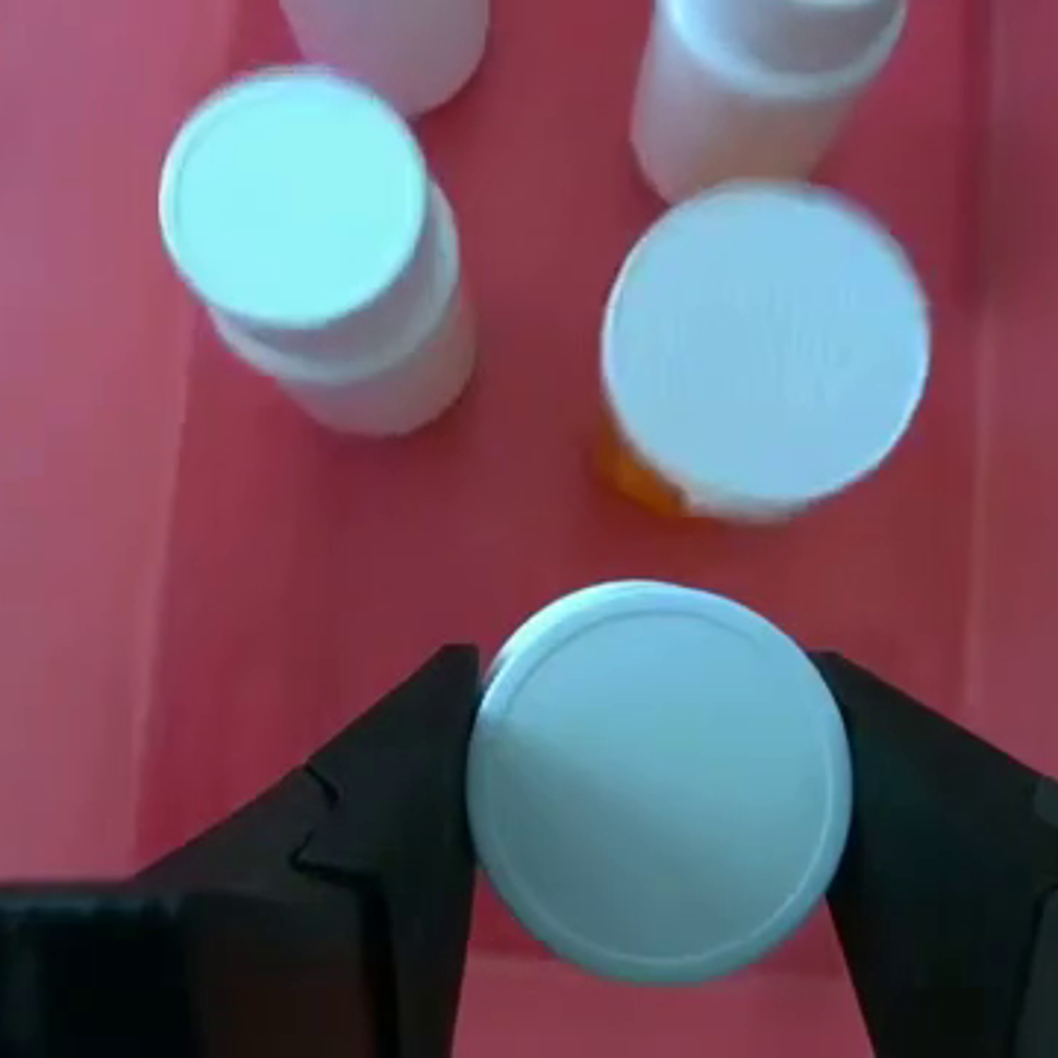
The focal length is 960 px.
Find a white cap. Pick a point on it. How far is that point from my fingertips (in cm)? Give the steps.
Where the fingertips would meet: pixel (656, 703), depth ≈ 11.0 cm
White cap: pixel (656, 745), depth ≈ 8.6 cm
Forward = object depth - fingertip depth = 8.6 - 11.0 = -2.4 cm
Right of the fingertips ≈ -0.2 cm
Down from the fingertips ≈ 0.0 cm
Distance = √(forward² + right² + down²) = √((-2.4)² + (-0.2)² + 0.0²) = 2.4 cm
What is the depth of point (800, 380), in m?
0.131
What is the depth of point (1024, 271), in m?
0.199
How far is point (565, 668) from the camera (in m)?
0.087
